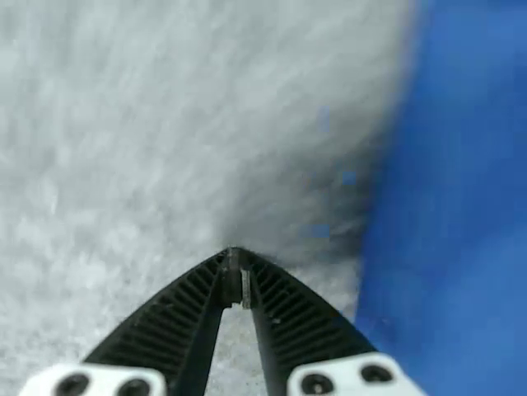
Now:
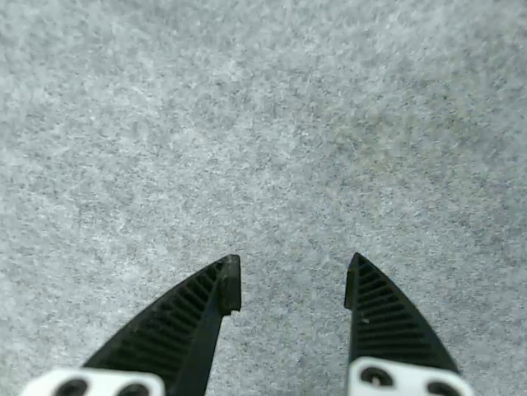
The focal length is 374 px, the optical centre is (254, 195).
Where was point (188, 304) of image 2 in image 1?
on the gripper
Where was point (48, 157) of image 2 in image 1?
out of view
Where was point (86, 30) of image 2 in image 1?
out of view
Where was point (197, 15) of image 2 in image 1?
out of view
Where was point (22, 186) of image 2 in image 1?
out of view
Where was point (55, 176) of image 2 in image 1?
out of view
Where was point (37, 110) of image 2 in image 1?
out of view
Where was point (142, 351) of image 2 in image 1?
on the gripper
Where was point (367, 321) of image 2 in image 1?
on the gripper
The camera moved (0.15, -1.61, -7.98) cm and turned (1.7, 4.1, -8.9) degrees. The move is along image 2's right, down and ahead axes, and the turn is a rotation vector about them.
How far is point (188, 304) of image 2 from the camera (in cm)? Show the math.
In image 1: it moves with the camera, so can't triangulate
Estimated depth ≈ 10.2 cm
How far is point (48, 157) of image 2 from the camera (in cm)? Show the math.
In image 1: out of view, so can't triangulate
Estimated depth ≈ 16.8 cm
